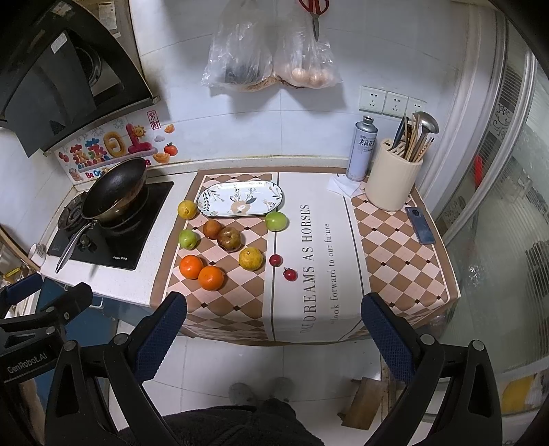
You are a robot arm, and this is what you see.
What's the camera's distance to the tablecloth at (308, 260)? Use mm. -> It's 546 mm away.
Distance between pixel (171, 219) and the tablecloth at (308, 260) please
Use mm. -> Looks like 468 mm.
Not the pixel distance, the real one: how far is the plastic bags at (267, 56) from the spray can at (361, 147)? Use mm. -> About 413 mm, straight-line.
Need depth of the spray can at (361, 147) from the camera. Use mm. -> 618 mm.
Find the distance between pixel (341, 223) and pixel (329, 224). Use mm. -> 39 mm
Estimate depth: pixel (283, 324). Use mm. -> Close to 483 mm.
